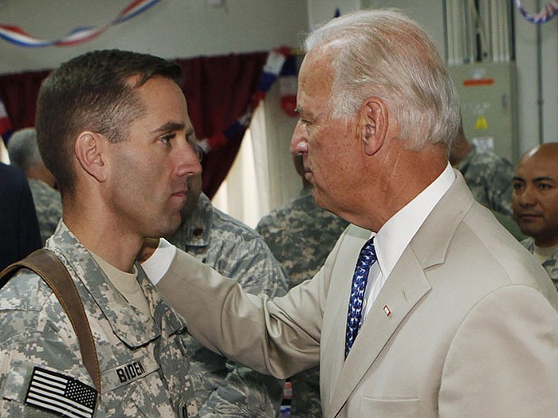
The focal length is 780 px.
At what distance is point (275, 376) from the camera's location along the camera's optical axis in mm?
2098

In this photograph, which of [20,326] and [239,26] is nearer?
[20,326]

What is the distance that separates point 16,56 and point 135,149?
6.78 meters

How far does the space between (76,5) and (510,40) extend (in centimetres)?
430

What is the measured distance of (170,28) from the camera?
7.65 m

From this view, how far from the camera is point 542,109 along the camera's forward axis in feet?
20.0

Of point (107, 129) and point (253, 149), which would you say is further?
point (253, 149)

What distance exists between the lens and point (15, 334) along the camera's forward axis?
135 cm

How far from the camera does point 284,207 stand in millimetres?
3504

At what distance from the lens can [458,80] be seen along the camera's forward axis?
5993 millimetres

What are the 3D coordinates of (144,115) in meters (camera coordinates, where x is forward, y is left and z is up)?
(1.63, 0.28, 0.19)

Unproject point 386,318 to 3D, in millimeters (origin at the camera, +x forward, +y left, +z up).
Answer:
(1588, -217, -221)

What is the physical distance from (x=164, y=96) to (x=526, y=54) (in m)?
5.02

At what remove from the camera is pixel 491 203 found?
181 inches

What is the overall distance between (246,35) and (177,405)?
6240 mm

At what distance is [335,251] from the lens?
2089 mm

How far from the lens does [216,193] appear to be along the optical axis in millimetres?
7682

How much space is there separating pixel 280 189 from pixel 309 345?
552cm

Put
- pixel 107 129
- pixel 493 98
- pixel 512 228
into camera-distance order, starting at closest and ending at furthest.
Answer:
pixel 107 129 → pixel 512 228 → pixel 493 98

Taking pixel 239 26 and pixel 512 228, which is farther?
pixel 239 26

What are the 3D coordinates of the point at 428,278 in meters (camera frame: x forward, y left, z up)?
(1.57, -0.30, -0.14)

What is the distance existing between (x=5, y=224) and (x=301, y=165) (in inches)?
51.2

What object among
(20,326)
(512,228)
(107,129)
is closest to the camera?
(20,326)
